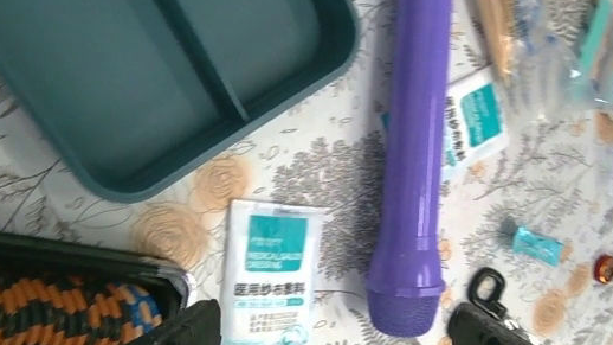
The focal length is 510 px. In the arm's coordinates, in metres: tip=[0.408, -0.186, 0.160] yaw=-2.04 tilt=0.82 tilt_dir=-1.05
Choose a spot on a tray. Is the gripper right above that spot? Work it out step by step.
Tray: pixel (154, 52)
Where the gripper would land: (198, 232)
Gap right in the picture: about -0.017 m
Gap up in the picture: about 0.089 m
Picture right, in the arm's axes = (cos(yaw), sin(yaw)) = (cos(-2.04), sin(-2.04)) = (-0.452, -0.892)
Picture up, in the arm's axes = (-sin(yaw), cos(yaw)) = (0.892, -0.452)
Move = gap right * picture right + gap up * picture up = -0.017 * (-0.452, -0.892) + 0.089 * (0.892, -0.452) = (0.087, -0.025) m
Target = tip + move = (0.408, -0.186) + (0.087, -0.025) = (0.495, -0.211) m
Length of the move = sqrt(0.087^2 + (-0.025)^2) = 0.091 m
Lined up (within 0.02 m)? 0.091 >= 0.02, so no
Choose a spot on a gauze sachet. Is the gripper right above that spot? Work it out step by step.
Gauze sachet: pixel (272, 244)
Where the gripper would land: (198, 232)
Gap right in the picture: about 0.041 m
Gap up in the picture: about -0.011 m
Picture right, in the arm's axes = (cos(yaw), sin(yaw)) = (cos(-2.04), sin(-2.04)) = (-0.452, -0.892)
Picture up, in the arm's axes = (-sin(yaw), cos(yaw)) = (0.892, -0.452)
Move = gap right * picture right + gap up * picture up = 0.041 * (-0.452, -0.892) + (-0.011) * (0.892, -0.452) = (-0.028, -0.032) m
Target = tip + move = (0.408, -0.186) + (-0.028, -0.032) = (0.380, -0.218) m
Length of the move = sqrt((-0.028)^2 + (-0.032)^2) = 0.043 m
Lined up (within 0.02 m)? 0.043 >= 0.02, so no
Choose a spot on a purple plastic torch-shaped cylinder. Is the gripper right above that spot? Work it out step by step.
Purple plastic torch-shaped cylinder: pixel (405, 283)
Where the gripper would land: (198, 232)
Gap right in the picture: about 0.107 m
Gap up in the picture: about -0.033 m
Picture right, in the arm's axes = (cos(yaw), sin(yaw)) = (cos(-2.04), sin(-2.04)) = (-0.452, -0.892)
Picture up, in the arm's axes = (-sin(yaw), cos(yaw)) = (0.892, -0.452)
Move = gap right * picture right + gap up * picture up = 0.107 * (-0.452, -0.892) + (-0.033) * (0.892, -0.452) = (-0.078, -0.081) m
Target = tip + move = (0.408, -0.186) + (-0.078, -0.081) = (0.330, -0.267) m
Length of the move = sqrt((-0.078)^2 + (-0.081)^2) = 0.112 m
Lined up (within 0.02 m)? 0.112 >= 0.02, so no
